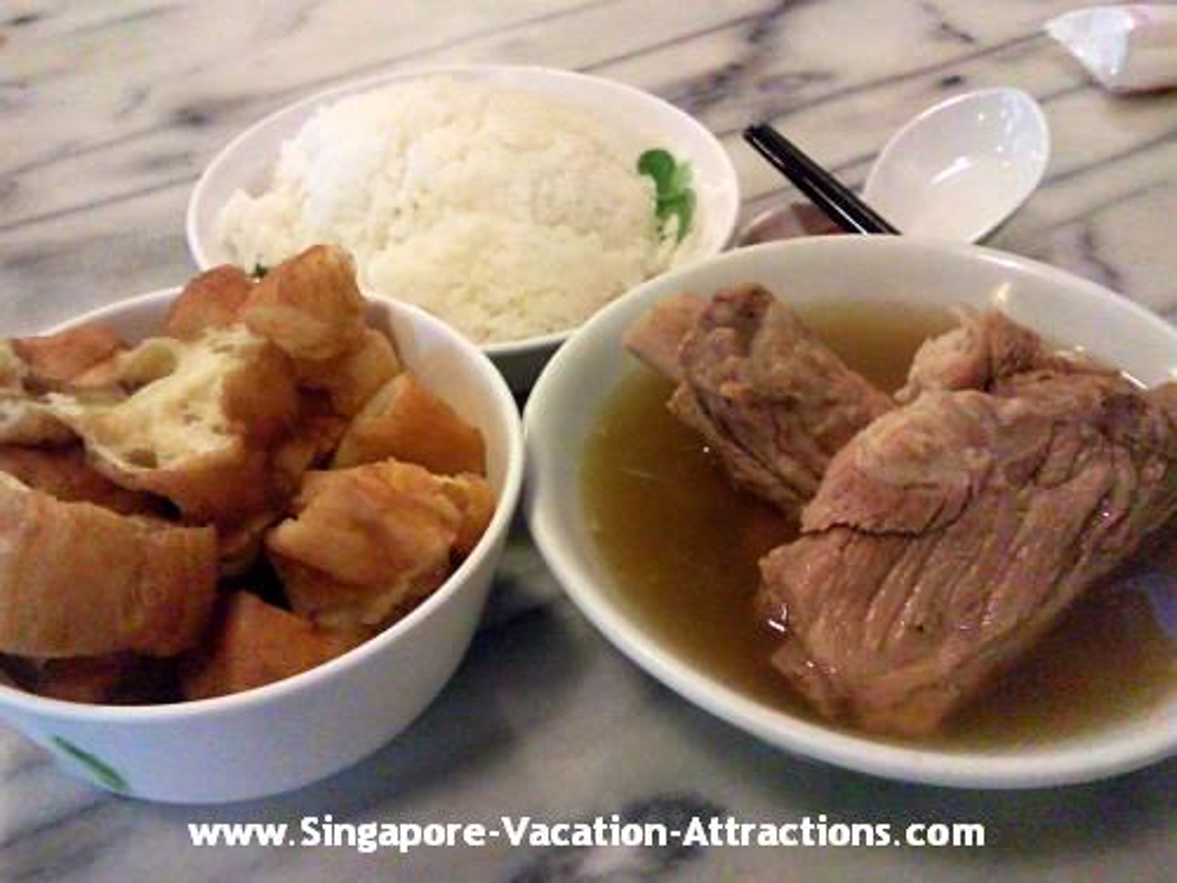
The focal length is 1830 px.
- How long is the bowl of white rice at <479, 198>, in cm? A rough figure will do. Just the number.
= 17
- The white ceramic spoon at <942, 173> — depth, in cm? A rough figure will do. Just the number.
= 62
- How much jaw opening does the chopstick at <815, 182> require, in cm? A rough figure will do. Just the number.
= 1
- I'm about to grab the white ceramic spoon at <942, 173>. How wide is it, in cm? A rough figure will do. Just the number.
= 5
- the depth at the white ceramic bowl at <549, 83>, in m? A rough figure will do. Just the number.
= 0.62
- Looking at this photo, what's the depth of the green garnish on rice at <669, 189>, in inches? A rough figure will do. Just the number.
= 23
